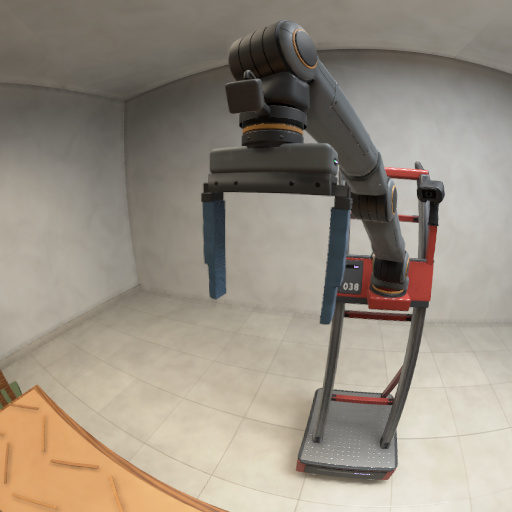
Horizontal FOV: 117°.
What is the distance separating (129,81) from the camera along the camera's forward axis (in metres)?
2.356

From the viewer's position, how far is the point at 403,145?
201.9cm

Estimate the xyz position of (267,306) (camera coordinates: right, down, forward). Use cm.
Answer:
(14.0, 61.5, 302.0)

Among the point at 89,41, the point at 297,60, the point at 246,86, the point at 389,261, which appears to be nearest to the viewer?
the point at 246,86

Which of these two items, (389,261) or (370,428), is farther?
(370,428)

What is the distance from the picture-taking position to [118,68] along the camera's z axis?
6.425 ft

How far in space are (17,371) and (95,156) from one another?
2.785 metres

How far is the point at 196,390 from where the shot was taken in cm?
172.7

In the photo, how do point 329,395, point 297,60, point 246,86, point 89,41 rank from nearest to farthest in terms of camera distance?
point 246,86, point 297,60, point 329,395, point 89,41

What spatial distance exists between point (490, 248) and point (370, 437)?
2377 mm

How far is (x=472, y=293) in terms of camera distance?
2088 mm

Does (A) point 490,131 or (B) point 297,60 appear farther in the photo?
(A) point 490,131

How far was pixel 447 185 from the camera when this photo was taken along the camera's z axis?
195.2cm

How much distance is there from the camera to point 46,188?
6.907 ft

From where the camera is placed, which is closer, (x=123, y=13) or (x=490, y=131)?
(x=123, y=13)

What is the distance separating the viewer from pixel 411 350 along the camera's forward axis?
3.007ft

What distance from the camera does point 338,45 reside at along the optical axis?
1.845m

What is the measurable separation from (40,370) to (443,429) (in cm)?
344.1

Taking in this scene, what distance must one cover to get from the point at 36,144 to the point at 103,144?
104.4cm

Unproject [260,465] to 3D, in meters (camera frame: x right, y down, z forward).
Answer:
(0.026, 1.202, 1.093)

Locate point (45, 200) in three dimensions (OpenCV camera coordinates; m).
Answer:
(-2.404, -0.634, 2.117)

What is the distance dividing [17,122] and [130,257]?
2552mm

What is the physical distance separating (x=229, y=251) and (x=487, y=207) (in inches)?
119.32
